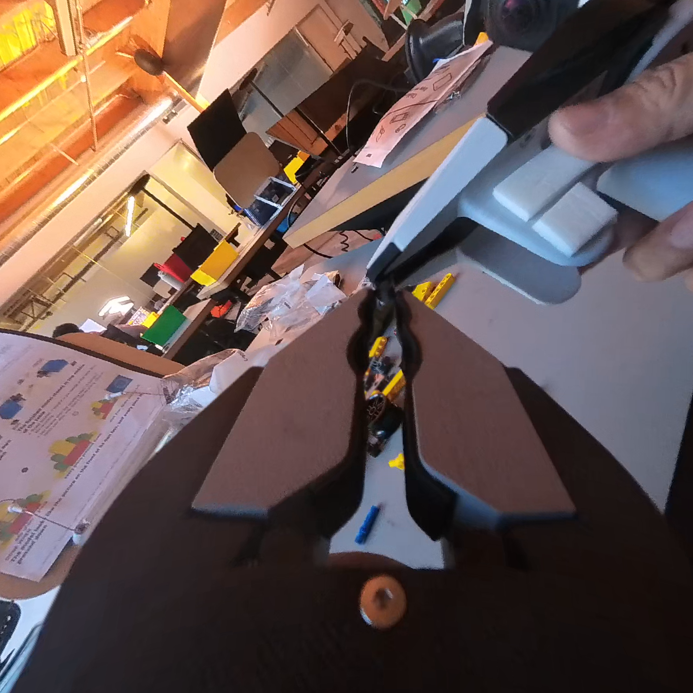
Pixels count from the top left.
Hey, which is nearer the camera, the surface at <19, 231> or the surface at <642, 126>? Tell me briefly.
The surface at <642, 126>, by the look of it.
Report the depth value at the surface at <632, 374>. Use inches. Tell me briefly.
Somewhere near 7.0in.
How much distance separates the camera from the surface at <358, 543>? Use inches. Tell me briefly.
Looks like 10.0in.
